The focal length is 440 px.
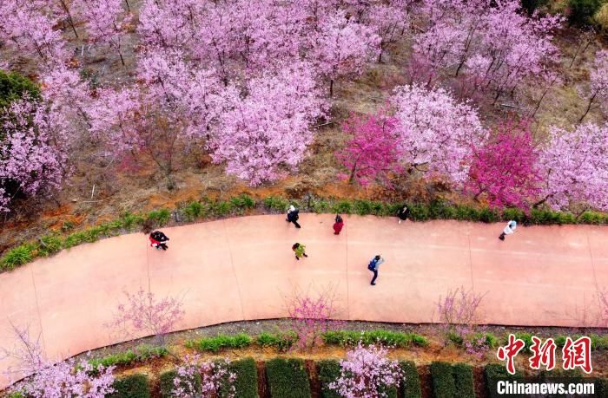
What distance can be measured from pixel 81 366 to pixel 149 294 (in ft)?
12.3

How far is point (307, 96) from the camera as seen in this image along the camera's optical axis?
25469 millimetres

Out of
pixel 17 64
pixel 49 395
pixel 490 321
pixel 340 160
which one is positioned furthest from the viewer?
pixel 17 64

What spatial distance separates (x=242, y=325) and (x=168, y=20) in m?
20.9

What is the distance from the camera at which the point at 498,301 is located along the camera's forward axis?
20.5 metres

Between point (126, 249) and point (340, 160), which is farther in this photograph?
point (340, 160)

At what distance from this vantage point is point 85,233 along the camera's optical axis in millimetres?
20984

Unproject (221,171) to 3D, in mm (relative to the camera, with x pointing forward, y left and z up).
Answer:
(24203, 4547, 1540)

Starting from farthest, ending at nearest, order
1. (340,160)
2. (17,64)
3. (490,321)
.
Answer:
(17,64)
(340,160)
(490,321)

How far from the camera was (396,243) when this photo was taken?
21.8 metres

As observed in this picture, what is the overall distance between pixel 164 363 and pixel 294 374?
5251 mm

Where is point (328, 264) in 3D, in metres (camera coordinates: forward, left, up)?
(20.83, -1.18, -3.15)

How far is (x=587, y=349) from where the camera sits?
18.9 m

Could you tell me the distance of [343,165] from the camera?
80.8 ft

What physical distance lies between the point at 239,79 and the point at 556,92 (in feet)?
75.6

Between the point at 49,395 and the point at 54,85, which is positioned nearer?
the point at 49,395

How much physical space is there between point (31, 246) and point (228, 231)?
30.0ft

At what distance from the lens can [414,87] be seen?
86.7 ft

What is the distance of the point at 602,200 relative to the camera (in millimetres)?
21906

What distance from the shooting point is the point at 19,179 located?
2156 cm

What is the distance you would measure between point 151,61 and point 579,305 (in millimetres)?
25219

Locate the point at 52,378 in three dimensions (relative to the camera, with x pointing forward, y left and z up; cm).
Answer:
(1577, 907, -649)

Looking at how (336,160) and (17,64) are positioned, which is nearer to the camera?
(336,160)
